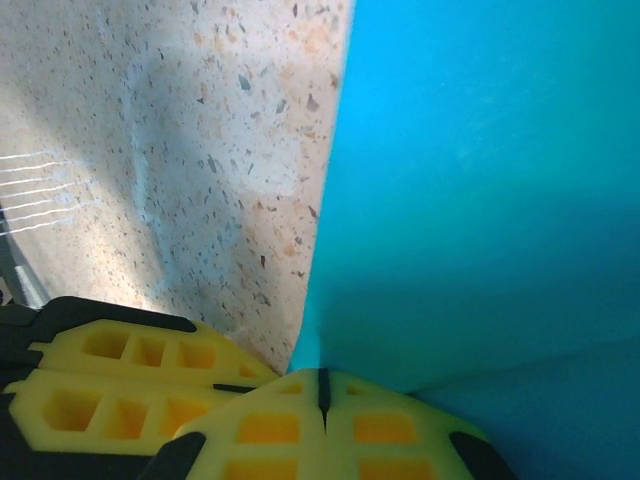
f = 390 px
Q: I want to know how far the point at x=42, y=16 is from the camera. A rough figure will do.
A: 7 in
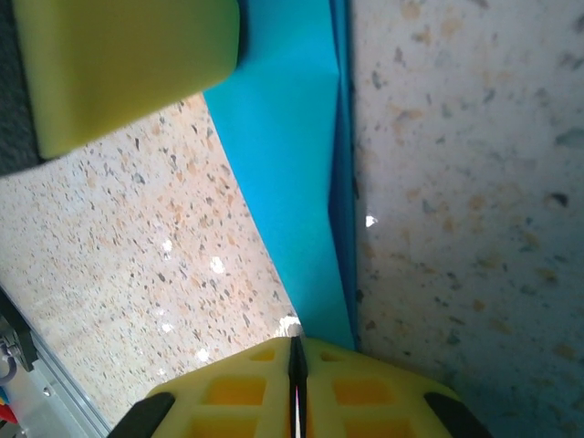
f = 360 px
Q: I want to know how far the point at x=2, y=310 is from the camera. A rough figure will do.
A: 13 in
